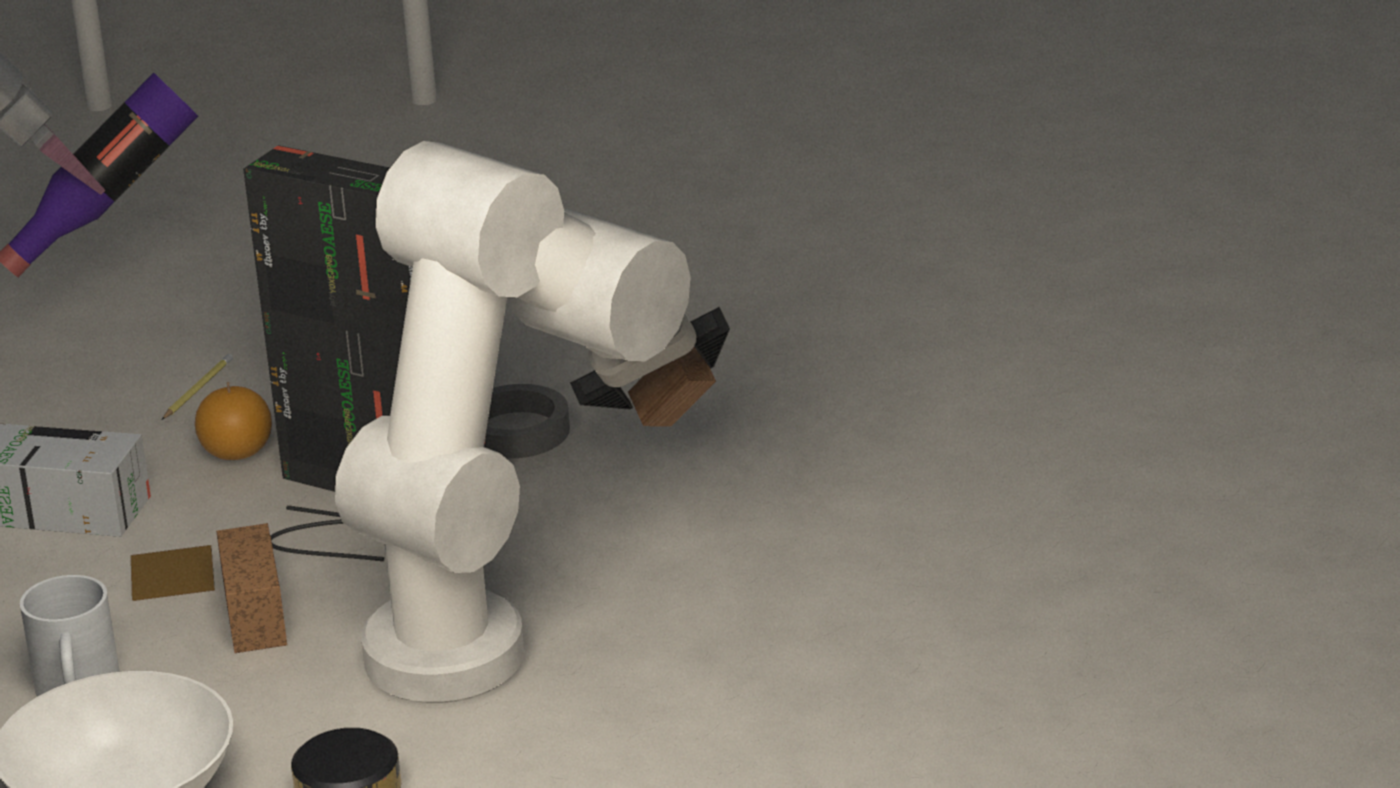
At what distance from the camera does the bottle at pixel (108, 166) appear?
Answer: about 10 ft
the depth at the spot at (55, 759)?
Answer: about 9 ft
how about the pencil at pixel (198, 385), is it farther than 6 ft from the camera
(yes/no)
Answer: yes
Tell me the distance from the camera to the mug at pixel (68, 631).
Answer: about 9 ft
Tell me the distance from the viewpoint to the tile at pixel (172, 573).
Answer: about 10 ft
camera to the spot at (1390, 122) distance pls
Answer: about 12 ft
